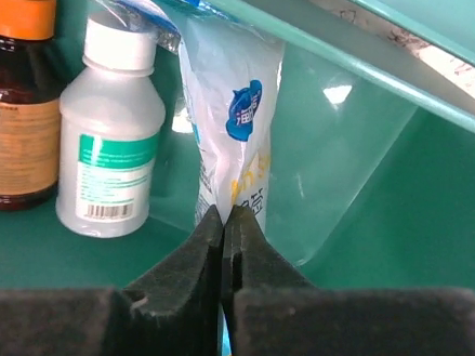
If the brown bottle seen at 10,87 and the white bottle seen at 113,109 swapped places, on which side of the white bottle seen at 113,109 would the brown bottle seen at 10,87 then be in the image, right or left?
Right.
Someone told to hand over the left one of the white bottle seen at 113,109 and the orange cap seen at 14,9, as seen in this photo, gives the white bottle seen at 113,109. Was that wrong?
Yes.
